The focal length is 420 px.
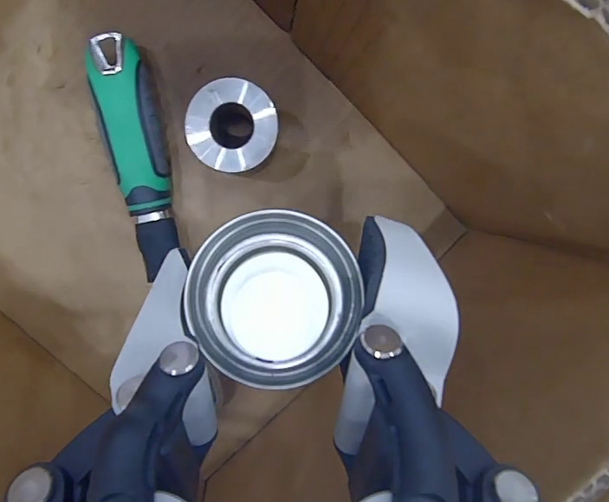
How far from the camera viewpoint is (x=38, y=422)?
0.660 ft

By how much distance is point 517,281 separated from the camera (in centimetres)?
17.3

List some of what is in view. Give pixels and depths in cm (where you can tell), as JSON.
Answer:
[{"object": "metal ring", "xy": [230, 126]}, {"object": "upright metal can", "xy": [273, 310], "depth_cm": 9.0}]

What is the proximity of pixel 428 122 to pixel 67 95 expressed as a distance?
0.597ft

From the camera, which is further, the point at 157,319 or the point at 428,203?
the point at 428,203

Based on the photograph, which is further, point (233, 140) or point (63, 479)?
point (233, 140)

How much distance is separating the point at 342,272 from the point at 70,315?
198mm

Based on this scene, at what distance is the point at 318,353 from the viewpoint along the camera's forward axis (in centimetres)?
9.1

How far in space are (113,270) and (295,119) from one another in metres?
0.13

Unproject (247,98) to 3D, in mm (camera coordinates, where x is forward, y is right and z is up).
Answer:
(170, -25, 61)

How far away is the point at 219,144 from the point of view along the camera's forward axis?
173mm

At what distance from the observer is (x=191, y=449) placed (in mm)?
85

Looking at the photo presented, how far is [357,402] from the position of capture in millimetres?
86

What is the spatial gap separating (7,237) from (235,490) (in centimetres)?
18.4

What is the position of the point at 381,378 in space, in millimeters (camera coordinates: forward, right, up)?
(82, 14, -25)

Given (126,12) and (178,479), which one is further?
(126,12)

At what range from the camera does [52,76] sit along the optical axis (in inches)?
8.16

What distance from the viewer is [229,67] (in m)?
0.21
